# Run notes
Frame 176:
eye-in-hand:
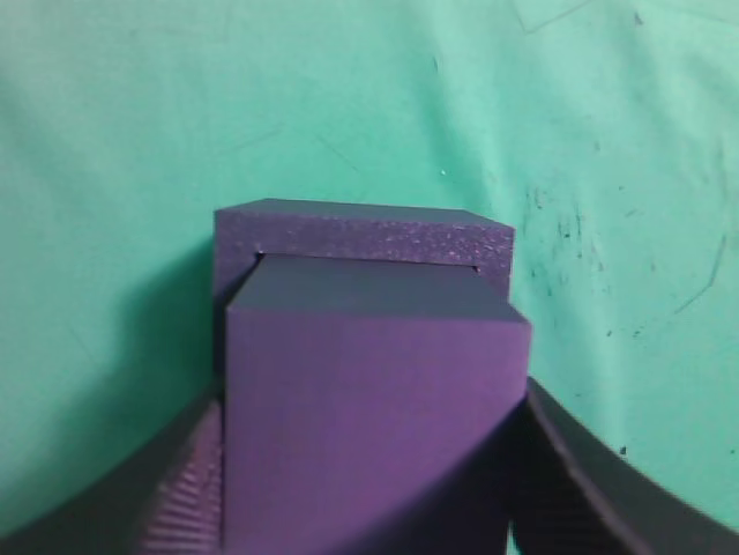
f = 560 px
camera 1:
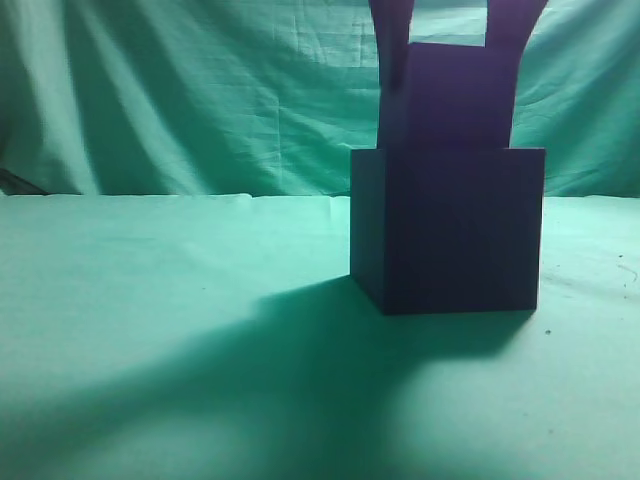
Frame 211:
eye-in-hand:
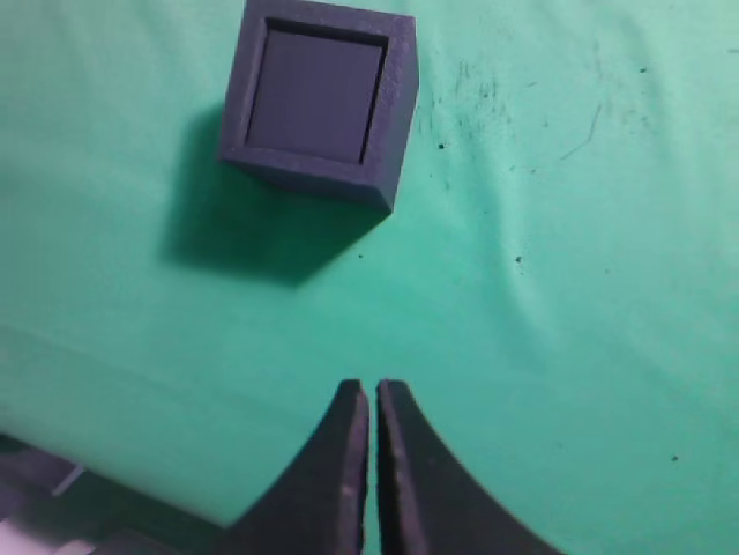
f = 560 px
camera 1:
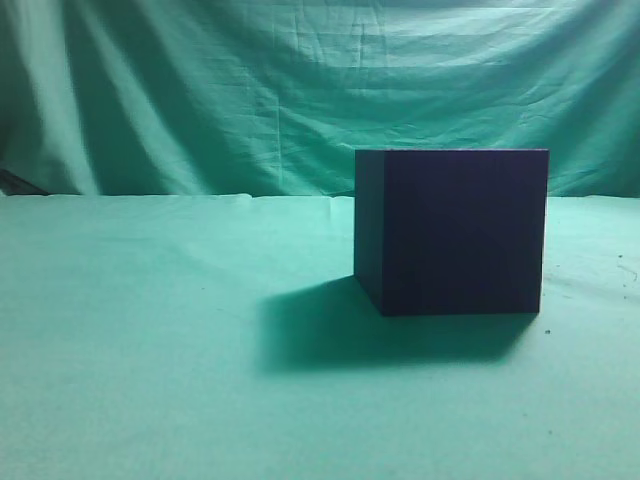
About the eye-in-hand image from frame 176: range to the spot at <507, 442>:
10.7 centimeters
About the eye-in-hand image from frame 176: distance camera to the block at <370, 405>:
10.0 centimeters
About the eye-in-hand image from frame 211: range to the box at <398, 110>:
27.3 centimeters
